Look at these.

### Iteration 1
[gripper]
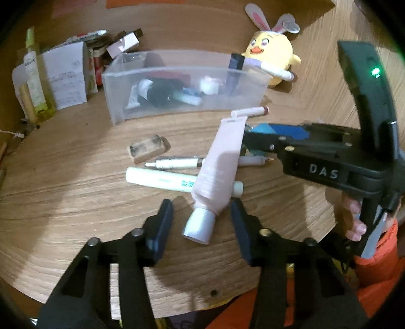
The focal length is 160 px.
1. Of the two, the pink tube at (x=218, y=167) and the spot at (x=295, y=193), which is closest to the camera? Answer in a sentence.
The closer one is the pink tube at (x=218, y=167).
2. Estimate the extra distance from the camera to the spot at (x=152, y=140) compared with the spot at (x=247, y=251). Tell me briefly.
0.098 m more distance.
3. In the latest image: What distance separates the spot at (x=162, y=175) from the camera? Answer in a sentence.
It's 0.134 m away.
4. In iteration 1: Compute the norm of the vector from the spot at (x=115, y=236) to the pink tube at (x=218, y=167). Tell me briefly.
About 0.109 m.

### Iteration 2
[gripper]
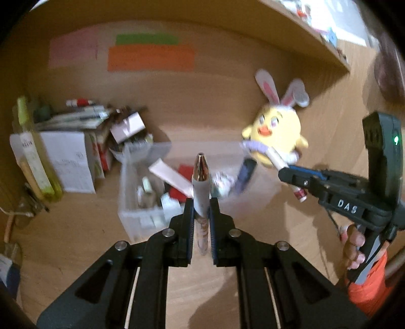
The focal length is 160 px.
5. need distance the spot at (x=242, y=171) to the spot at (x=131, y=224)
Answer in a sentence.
I get 0.202 m.
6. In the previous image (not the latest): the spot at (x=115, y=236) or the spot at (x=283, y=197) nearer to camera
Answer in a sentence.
It's the spot at (x=115, y=236).
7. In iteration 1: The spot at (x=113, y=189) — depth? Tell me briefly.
0.132 m or so.
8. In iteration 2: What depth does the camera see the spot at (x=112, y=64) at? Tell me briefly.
Maybe 0.254 m.
